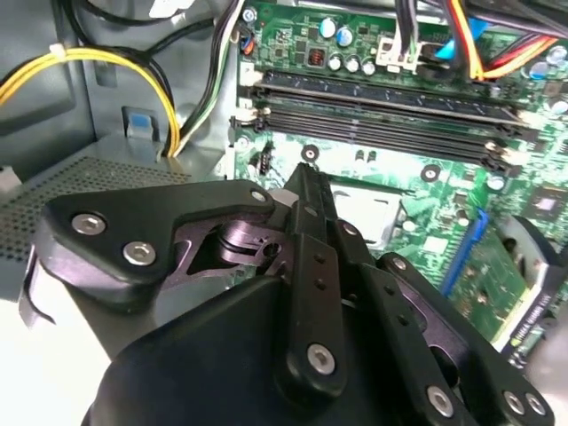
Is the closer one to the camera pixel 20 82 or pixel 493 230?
pixel 20 82

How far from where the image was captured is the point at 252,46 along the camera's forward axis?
0.184 m

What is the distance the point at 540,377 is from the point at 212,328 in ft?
1.039

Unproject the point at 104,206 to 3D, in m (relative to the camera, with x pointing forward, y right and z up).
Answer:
(0.078, -0.040, 0.001)

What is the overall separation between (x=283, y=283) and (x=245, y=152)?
15.7cm

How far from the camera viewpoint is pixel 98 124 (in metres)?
0.251

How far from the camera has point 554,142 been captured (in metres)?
0.194

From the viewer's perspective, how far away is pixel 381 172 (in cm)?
22.2

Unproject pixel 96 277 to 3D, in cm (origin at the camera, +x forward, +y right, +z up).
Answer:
(6.6, -3.5, -1.2)

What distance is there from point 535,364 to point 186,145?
0.315 m

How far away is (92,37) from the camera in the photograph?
220mm

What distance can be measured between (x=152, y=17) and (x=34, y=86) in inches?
3.07

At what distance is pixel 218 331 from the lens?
0.220ft

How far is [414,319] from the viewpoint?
0.285ft

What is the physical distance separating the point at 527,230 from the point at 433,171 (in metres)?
0.060

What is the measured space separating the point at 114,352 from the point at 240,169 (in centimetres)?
18.6

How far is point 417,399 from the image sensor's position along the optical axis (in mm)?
63

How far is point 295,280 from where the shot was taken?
0.082m

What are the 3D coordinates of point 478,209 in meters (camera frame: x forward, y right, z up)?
(0.211, 0.118, 0.001)

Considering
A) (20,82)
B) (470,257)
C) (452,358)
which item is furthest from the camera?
(470,257)

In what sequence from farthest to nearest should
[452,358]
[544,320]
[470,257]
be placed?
[544,320] → [470,257] → [452,358]

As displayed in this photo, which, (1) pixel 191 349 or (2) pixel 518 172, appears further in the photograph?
(2) pixel 518 172

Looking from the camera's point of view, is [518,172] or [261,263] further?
[518,172]
